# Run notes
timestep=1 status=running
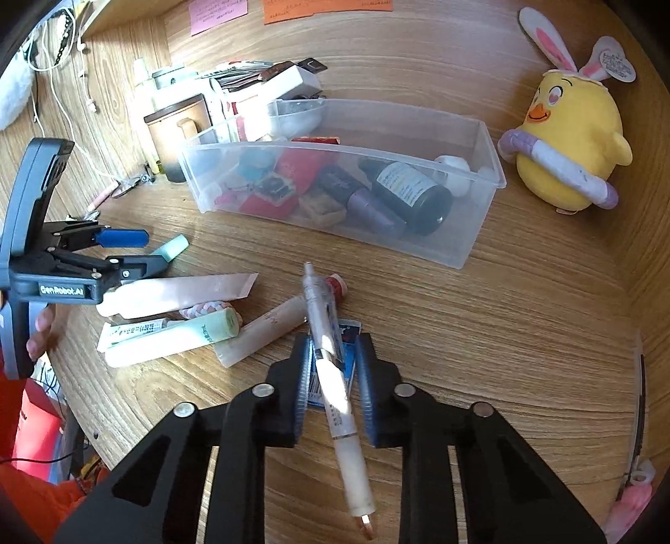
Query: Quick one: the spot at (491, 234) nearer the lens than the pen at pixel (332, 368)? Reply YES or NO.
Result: NO
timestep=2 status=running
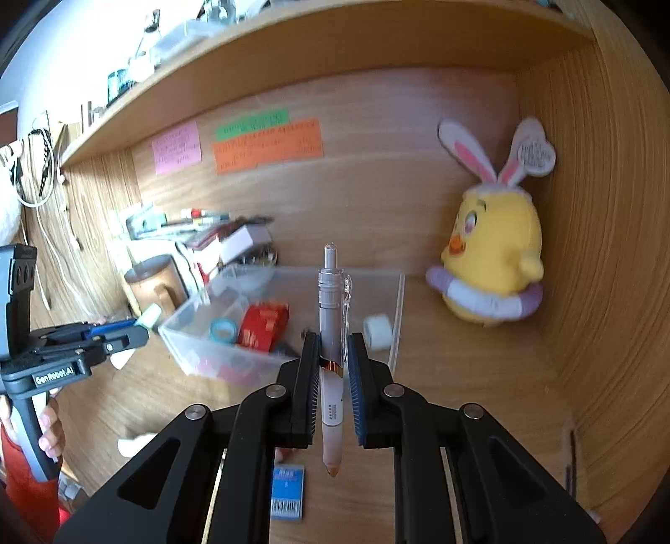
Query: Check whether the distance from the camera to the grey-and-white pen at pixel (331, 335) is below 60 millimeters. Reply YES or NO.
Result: NO
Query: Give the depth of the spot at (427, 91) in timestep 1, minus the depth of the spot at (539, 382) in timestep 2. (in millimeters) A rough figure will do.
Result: 81 millimeters
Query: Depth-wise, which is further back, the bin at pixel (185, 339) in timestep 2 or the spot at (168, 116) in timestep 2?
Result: The spot at (168, 116) in timestep 2
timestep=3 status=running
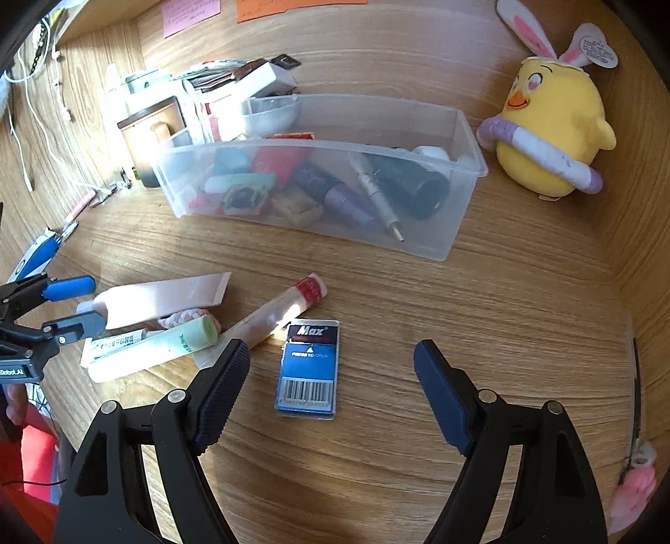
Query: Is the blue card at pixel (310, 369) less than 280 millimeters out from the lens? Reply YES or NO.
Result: YES
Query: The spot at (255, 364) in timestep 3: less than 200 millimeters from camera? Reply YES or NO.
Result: YES
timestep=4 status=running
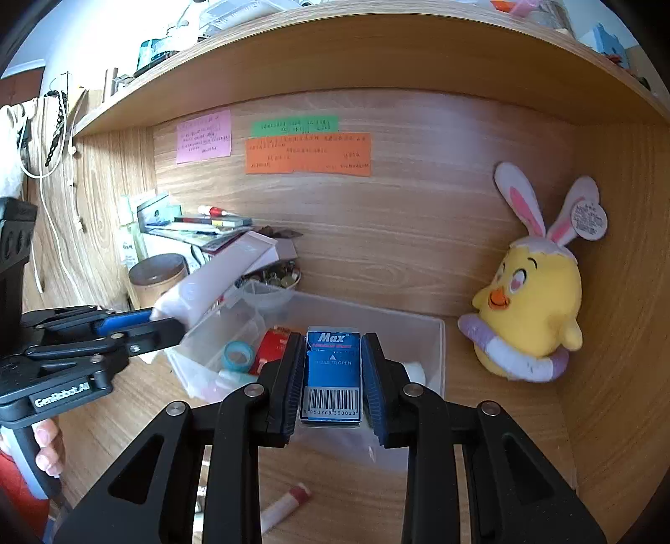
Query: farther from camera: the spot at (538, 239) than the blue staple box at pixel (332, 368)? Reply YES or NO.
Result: YES
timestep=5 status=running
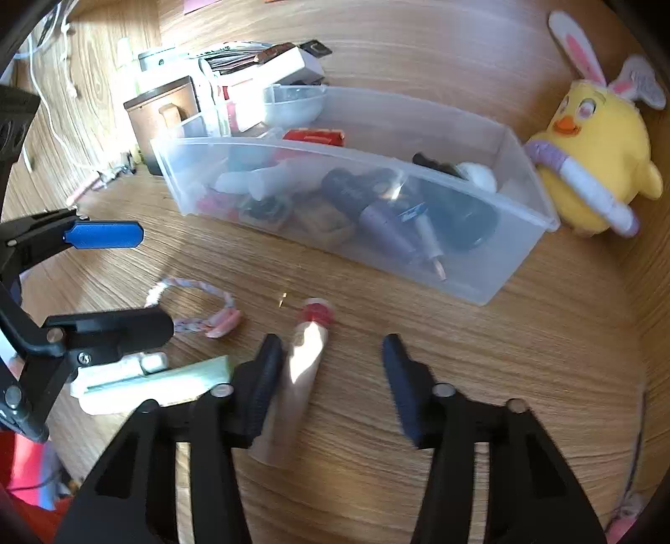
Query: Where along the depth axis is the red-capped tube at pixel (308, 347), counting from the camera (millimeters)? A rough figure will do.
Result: About 114 millimeters
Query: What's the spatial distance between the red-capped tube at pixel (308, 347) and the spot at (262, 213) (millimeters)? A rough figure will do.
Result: About 97 millimeters
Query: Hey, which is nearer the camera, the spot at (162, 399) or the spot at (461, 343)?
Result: The spot at (162, 399)
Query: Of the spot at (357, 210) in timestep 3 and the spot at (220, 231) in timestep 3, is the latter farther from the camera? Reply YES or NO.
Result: YES
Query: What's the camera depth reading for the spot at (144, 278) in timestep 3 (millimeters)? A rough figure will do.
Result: About 177 millimeters
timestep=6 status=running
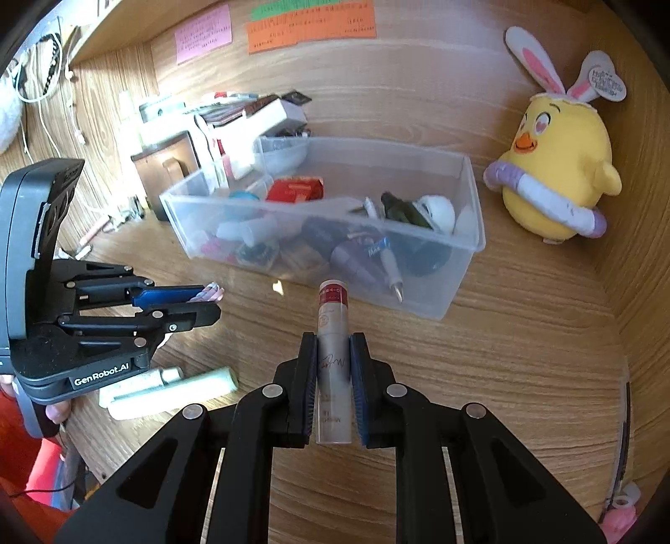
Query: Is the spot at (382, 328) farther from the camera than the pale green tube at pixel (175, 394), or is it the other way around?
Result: The spot at (382, 328)
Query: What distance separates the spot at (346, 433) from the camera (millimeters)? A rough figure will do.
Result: About 89 millimeters
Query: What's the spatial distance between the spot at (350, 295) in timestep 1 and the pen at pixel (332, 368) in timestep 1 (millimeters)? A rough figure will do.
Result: About 64 millimeters
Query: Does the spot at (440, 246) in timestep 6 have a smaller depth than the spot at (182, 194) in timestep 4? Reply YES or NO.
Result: YES
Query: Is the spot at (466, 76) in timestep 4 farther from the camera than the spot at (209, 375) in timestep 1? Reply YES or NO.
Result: YES
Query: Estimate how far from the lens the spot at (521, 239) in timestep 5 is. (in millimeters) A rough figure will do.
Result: About 94 millimeters
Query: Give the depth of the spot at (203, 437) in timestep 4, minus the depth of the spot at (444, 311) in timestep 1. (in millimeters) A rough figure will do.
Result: -84 millimeters
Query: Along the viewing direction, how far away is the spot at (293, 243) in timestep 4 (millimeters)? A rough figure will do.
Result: About 430 millimeters
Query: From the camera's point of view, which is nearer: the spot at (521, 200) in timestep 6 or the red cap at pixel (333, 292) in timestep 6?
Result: The red cap at pixel (333, 292) in timestep 6
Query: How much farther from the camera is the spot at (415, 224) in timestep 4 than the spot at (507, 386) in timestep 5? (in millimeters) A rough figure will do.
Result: 250 millimeters
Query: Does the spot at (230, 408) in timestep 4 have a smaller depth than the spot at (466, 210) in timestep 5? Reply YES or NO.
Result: YES
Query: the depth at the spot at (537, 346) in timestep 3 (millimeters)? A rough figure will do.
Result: About 118 millimeters
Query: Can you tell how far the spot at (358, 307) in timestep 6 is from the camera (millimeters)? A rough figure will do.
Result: About 190 millimeters
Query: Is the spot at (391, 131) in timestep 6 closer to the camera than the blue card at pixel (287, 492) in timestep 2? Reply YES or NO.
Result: NO
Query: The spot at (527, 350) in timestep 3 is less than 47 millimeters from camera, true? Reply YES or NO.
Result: NO
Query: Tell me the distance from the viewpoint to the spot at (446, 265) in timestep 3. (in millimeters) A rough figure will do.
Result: About 164 millimeters
